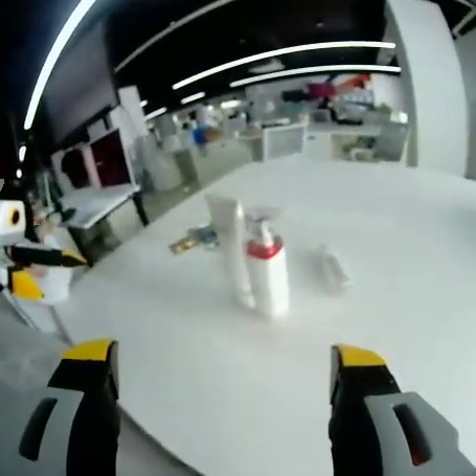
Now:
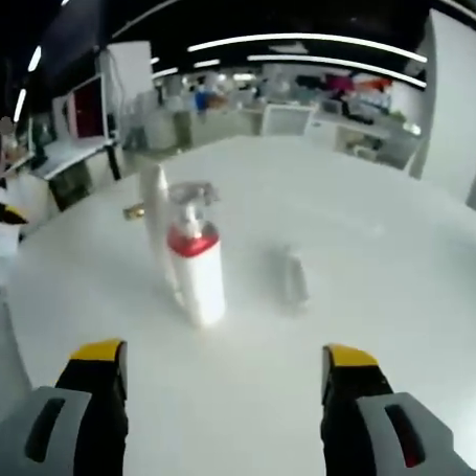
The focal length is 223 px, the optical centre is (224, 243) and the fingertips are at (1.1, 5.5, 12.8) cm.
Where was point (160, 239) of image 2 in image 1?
[235, 254]
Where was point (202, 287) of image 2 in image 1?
[274, 286]
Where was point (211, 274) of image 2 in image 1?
[280, 275]
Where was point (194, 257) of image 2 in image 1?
[268, 263]
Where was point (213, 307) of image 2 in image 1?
[282, 301]
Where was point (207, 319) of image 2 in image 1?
[277, 312]
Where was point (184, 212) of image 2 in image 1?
[259, 228]
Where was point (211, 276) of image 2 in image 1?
[280, 276]
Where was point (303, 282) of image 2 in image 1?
[340, 270]
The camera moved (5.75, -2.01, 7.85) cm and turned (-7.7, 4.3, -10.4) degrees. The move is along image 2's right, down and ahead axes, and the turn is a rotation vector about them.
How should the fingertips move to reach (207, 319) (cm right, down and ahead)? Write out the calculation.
Match in image 1: (277, 312)
Lens distortion: too large to triangulate
Depth by eye ≈ 24.2 cm
Right of the camera ≈ -1.9 cm
Down from the camera ≈ 8.6 cm
Offset = (right, down, depth) − fingertips = (-1.9, 8.6, 24.2) − (1.1, 5.5, 12.8) = (-3.0, 3.1, 11.4) cm
Between the fingers? no
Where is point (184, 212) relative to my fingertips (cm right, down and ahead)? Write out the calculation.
Match in image 1: (259, 228)
Lens distortion: small
Corrected for the turn = (259, 228) rotated by (7.7, -4.3, 10.4) degrees = (247, 203)
Parallax in x = 247 − 184 = 63 px
Pixels from centre = 247 − 224 = 23 px
Depth = (focal length × move right − pixels from centre × move ahead) ÷ parallax = (223 × 5.75 − 23 × 7.85) ÷ 63 = (1282.25 − 180.55) ÷ 63 = 1101.7 ÷ 63 = 17.5 cm
Right of the camera = (x − centre x) × depth ÷ focal length = (184 − 224) × 17.5 ÷ 223 = -3.1 cm
Down from the camera = (y − centre y) × depth ÷ focal length = (212 − 243) × 17.5 ÷ 223 = -2.4 cm
Offset = (right, down, depth) − fingertips = (-3.1, -2.4, 17.5) − (1.1, 5.5, 12.8) = (-4.2, -7.9, 4.7) cm
Between the fingers? no
